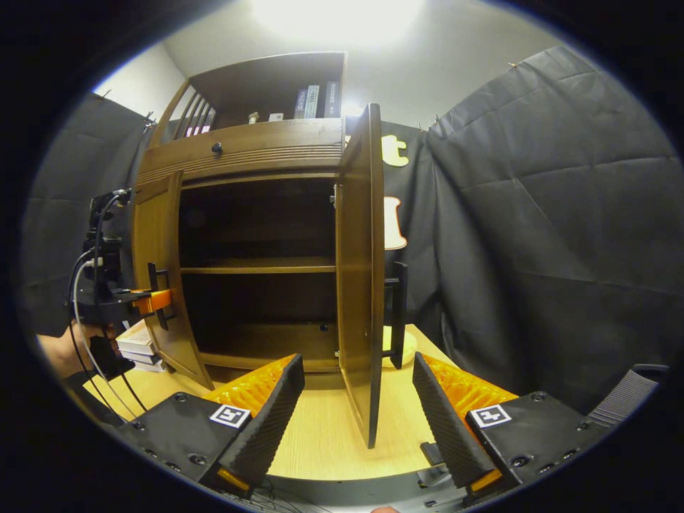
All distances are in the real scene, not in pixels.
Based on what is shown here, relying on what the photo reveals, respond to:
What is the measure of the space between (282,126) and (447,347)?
129.0 cm

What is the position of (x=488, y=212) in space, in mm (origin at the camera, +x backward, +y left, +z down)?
(-785, -592, -209)

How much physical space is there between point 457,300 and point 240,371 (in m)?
1.00

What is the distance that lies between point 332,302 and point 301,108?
0.81 m

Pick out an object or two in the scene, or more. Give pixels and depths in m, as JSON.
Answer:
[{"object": "shoe cabinet", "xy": [244, 153], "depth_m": 0.442}, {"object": "light wooden table", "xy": [323, 434], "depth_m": 0.348}]

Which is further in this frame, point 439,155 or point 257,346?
point 439,155

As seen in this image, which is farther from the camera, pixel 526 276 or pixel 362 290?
pixel 526 276

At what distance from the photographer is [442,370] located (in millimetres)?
107

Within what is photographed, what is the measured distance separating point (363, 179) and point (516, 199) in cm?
74.5

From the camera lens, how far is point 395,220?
4.170 ft

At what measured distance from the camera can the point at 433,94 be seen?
1263 mm

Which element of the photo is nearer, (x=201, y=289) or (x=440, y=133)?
(x=201, y=289)

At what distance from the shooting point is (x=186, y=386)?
46.9 centimetres

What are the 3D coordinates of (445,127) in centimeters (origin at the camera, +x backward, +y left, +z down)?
(-110.3, -61.7, -91.0)

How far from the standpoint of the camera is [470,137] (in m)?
0.86

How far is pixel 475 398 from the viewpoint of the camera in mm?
73

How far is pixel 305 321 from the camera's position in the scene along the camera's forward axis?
34.03 inches

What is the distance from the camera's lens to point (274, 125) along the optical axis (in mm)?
449
